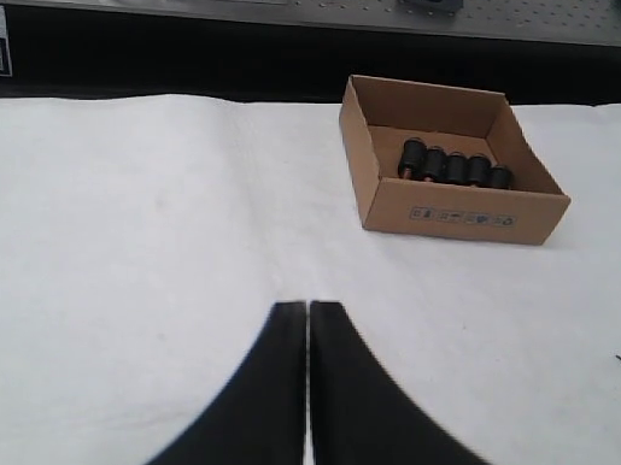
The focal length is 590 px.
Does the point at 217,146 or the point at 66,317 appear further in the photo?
the point at 217,146

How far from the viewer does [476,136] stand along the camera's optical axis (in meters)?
0.583

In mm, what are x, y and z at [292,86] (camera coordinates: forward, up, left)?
(597, 149, 18)

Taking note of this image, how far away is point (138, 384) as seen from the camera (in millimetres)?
341

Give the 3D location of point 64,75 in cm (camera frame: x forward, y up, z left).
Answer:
(53.3, 14.3, 22.4)

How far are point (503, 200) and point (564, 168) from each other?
184 millimetres

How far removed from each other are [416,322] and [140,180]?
234mm

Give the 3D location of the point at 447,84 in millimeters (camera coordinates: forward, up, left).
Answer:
(639, 160, -149)

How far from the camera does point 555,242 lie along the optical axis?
50.0 cm

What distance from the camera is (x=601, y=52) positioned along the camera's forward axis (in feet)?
2.153

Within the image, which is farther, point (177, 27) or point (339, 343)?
point (177, 27)

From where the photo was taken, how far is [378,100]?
1.775 ft

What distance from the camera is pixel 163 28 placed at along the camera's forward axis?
525 mm

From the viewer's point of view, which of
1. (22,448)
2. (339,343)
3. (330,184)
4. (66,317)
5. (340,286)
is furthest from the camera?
(330,184)

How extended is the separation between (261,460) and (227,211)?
39.2cm

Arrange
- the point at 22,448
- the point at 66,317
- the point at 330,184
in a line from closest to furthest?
1. the point at 22,448
2. the point at 66,317
3. the point at 330,184

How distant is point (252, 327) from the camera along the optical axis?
38.3 centimetres

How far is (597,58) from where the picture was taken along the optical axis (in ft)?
2.170

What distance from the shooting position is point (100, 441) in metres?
0.315

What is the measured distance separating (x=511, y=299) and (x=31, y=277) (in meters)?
0.329

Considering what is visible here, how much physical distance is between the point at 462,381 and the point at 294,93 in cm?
34.1

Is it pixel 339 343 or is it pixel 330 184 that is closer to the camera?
pixel 339 343

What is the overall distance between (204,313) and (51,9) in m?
0.303
